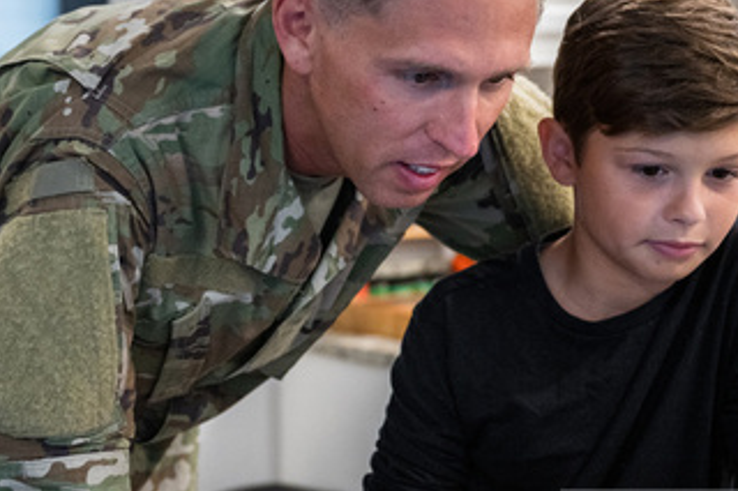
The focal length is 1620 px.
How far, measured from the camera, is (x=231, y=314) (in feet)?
4.52

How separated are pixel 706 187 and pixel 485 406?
264mm

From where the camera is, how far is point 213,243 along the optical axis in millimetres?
1333

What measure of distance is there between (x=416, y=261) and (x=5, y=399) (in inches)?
84.1

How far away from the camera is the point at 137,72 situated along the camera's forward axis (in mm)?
1299

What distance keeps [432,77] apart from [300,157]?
8.2 inches

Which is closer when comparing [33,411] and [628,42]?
[33,411]

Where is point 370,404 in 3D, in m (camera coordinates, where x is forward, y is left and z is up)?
(2.86, 0.00, -0.28)

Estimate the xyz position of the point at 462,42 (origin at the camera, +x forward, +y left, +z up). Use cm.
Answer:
(117, -7, 15)

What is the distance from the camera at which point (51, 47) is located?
1.34 m

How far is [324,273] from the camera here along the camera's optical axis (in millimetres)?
1424

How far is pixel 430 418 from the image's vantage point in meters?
1.41

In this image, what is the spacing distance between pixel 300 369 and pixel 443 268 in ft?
1.43

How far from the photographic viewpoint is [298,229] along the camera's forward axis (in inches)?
54.1

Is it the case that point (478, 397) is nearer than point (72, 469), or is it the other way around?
point (72, 469)

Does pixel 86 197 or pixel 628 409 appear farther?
pixel 628 409

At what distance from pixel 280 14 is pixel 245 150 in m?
0.12

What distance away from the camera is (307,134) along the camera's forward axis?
1.33m

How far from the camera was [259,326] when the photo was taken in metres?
1.41

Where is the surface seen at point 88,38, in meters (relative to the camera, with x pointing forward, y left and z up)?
(1.35, 0.23, 0.17)

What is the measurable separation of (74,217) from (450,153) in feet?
0.91
